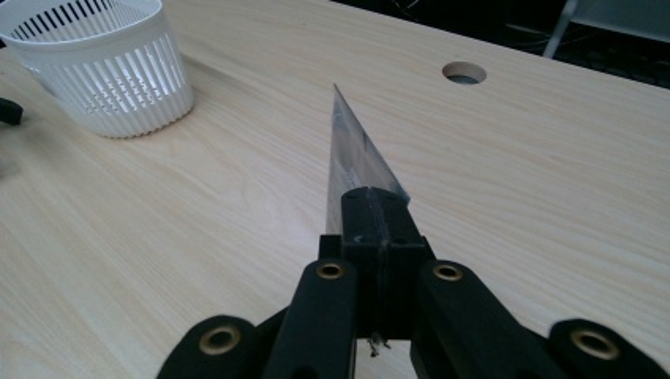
In camera coordinates, the spot at x=173, y=108 has a depth of 344mm.
Seen from the camera, the spot at x=242, y=300 lies at a depth of 227mm.
In this image, the depth of the spot at x=242, y=277 is roughly 239mm.
From the spot at x=242, y=300 to the spot at x=422, y=19 it is 1813mm.
The camera sees the spot at x=459, y=266 at a depth of 74mm.
